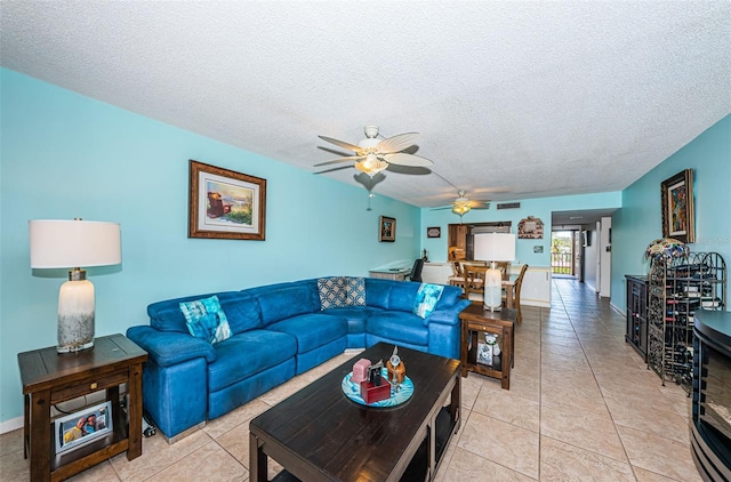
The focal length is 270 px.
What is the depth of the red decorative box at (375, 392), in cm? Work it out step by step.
Edges: (360, 391), (390, 391)
Actual size ≈ 17.3 cm
Size in pixels = 390 − 360 = 30 px
Depth = focal length × actual size / size in pixels = 270 × 17.3 / 30 = 155.7 cm
